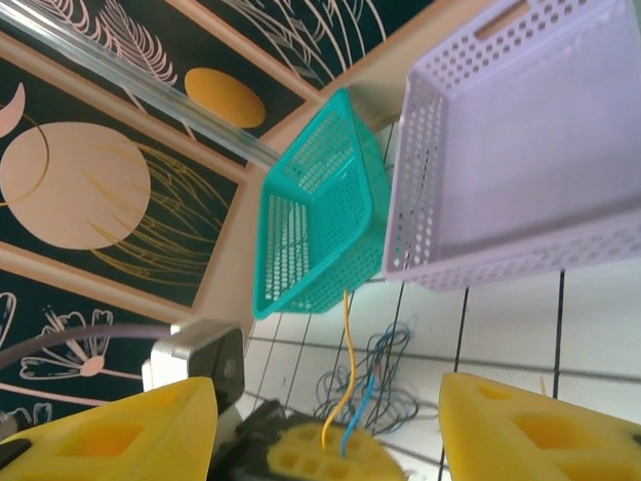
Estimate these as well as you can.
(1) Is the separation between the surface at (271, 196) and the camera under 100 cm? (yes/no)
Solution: Yes.
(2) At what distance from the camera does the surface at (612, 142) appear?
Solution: 37.7 cm.
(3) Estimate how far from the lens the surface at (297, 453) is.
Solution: 18.8 cm.
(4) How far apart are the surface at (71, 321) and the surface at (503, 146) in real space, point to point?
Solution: 76.0 cm.
